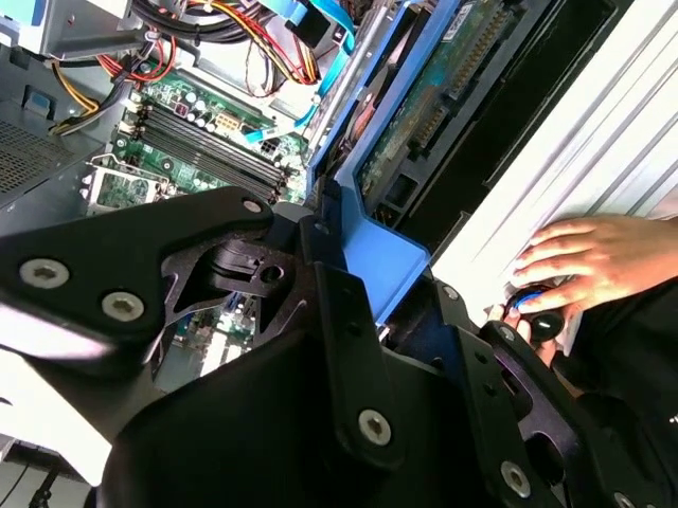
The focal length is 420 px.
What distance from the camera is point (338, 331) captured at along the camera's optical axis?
0.262 ft

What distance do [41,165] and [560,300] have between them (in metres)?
0.49

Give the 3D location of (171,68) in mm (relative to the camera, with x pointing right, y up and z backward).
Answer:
(-142, 157, -355)

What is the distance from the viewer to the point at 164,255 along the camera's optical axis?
3.16 inches

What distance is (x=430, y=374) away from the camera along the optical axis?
0.303 ft

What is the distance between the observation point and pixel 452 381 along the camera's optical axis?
9.1 centimetres

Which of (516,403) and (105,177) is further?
(105,177)

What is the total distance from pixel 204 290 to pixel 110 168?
12.93 inches

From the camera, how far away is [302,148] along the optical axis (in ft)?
1.27

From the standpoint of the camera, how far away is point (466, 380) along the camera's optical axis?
3.42 inches

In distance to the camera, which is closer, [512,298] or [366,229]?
[366,229]

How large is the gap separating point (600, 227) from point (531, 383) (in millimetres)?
399

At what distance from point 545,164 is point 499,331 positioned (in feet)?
1.18

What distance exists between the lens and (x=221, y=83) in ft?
1.20

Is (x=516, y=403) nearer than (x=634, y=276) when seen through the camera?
Yes

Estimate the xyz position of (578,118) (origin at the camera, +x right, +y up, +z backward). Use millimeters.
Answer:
(232, 129, -399)

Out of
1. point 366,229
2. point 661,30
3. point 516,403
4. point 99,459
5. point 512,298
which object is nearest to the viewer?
point 99,459

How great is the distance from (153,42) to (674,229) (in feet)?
1.73

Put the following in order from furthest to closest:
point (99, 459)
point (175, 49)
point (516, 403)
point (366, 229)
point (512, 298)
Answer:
point (512, 298), point (175, 49), point (366, 229), point (516, 403), point (99, 459)

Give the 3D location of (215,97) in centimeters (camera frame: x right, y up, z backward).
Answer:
(-10.6, 13.4, -36.2)

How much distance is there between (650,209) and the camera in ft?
1.46

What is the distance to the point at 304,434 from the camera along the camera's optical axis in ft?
0.22

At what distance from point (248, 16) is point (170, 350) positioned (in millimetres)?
318
